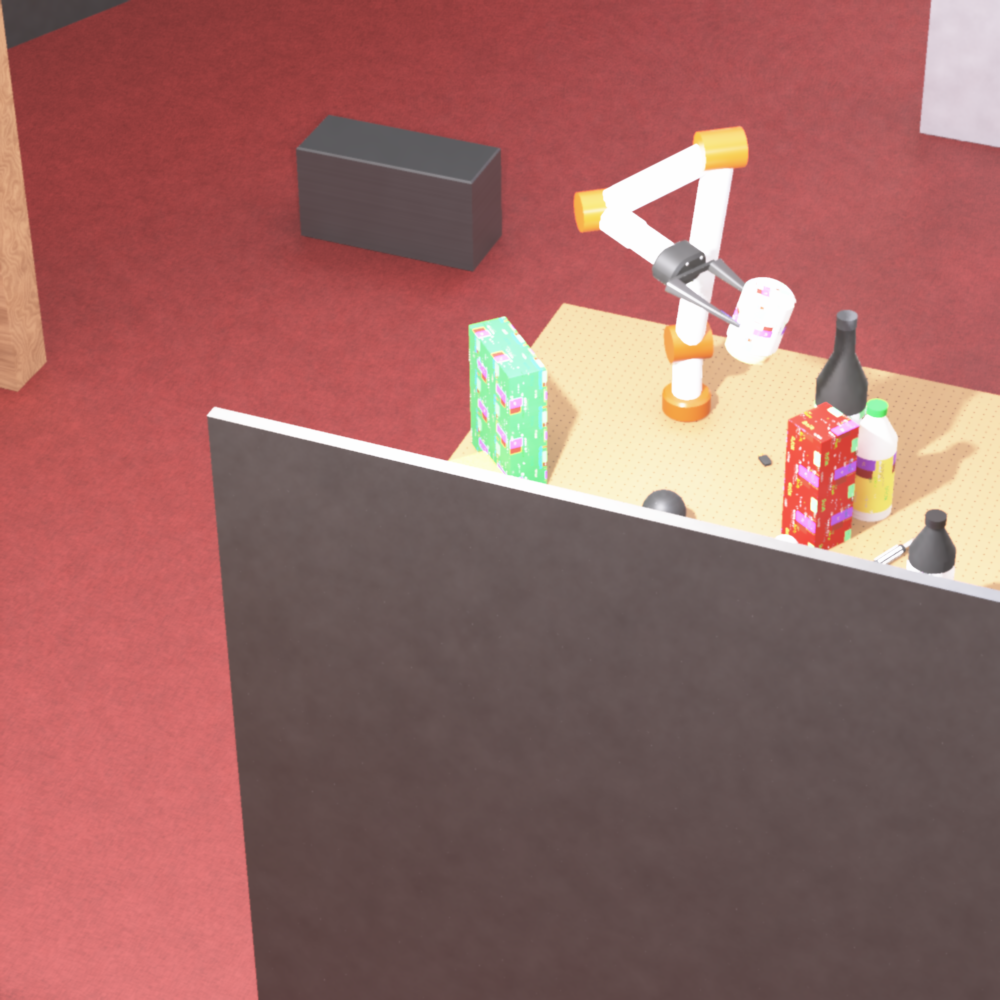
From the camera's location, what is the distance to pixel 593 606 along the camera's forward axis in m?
3.396

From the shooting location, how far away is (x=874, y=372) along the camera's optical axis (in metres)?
4.474

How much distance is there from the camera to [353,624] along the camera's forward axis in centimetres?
357.2

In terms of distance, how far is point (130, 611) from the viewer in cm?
529.0

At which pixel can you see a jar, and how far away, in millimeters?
(760, 320), 3896 millimeters

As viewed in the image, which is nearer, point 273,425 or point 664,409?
point 273,425

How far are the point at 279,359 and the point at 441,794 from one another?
2421 millimetres

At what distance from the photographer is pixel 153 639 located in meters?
5.222

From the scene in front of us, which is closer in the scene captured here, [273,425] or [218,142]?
[273,425]

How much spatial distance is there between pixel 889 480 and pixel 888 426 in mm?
88

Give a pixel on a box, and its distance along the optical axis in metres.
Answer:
[507,400], 4.117 metres

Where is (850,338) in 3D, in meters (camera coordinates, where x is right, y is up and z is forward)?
(0.505, 0.233, 4.060)

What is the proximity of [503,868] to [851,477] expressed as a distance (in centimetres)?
79.3

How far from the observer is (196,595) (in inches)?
209.73

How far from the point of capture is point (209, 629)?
206.48 inches

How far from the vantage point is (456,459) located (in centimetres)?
422.9

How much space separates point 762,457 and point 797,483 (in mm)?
232

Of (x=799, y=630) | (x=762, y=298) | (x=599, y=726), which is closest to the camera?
(x=799, y=630)

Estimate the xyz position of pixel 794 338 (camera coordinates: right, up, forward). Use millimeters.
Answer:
(629, 345, 6019)
